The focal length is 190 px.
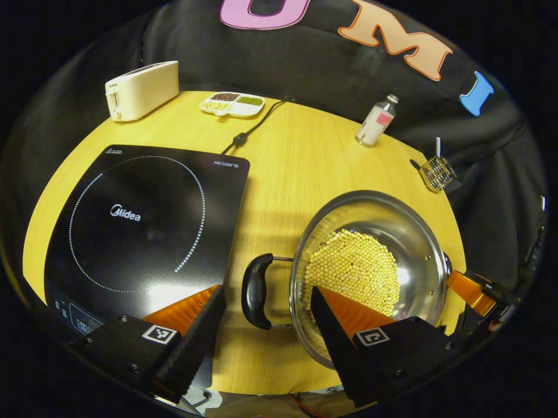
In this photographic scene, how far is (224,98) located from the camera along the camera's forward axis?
1.336 ft

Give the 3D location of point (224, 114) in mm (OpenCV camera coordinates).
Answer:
(-123, -251, 366)

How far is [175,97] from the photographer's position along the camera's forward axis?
409 millimetres

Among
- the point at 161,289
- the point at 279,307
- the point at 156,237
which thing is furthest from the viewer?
the point at 279,307

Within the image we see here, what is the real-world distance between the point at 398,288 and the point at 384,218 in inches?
4.84

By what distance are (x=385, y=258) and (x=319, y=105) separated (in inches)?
21.85

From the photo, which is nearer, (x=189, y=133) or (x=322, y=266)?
(x=322, y=266)

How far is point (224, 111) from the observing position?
0.37 meters

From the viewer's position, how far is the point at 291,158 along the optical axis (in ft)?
1.09

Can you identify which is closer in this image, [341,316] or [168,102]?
[341,316]

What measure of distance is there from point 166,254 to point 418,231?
32.2cm

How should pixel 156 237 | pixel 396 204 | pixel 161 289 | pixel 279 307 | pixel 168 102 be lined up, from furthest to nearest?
pixel 168 102 → pixel 396 204 → pixel 279 307 → pixel 156 237 → pixel 161 289

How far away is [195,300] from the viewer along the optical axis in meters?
0.11

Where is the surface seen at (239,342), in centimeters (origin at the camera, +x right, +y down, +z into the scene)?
(-4.1, 16.6, 15.1)

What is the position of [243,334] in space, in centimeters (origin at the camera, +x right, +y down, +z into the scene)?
(-3.7, 15.6, 15.8)

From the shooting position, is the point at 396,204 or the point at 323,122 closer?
the point at 396,204

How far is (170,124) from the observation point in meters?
0.33

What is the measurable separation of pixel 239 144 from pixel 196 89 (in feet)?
1.47

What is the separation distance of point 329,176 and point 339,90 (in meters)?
0.40

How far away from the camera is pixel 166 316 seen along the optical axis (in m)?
0.08

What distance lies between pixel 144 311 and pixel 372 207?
0.29 metres

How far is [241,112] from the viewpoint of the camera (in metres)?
0.38

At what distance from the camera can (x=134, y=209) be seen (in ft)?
0.52
